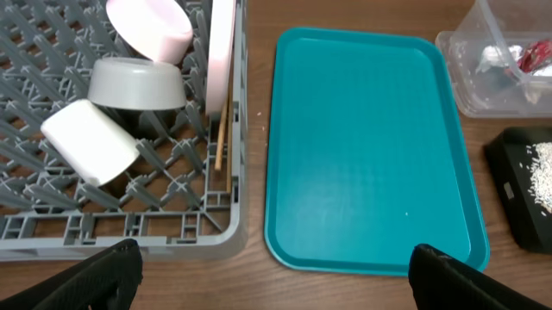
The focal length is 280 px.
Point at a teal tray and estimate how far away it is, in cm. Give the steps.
Pixel: (373, 195)
Edges: (269, 147), (467, 158)
Apparent size = √((467 - 269)² + (158 - 147)²) = 198 px
Physical size ≈ 30.3 cm
Distance from the camera = focal length × physical size / apparent size = 280 × 30.3 / 198 = 42.8 cm
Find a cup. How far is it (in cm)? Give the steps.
Pixel: (95, 145)
Edges: (67, 161), (112, 120)
Apparent size = √((112 - 67)² + (161 - 120)²) = 61 px
Physical size ≈ 6.3 cm
Distance from the camera = focal length × physical size / apparent size = 280 × 6.3 / 61 = 28.9 cm
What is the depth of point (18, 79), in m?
0.425
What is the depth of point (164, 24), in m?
0.370
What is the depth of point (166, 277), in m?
0.346
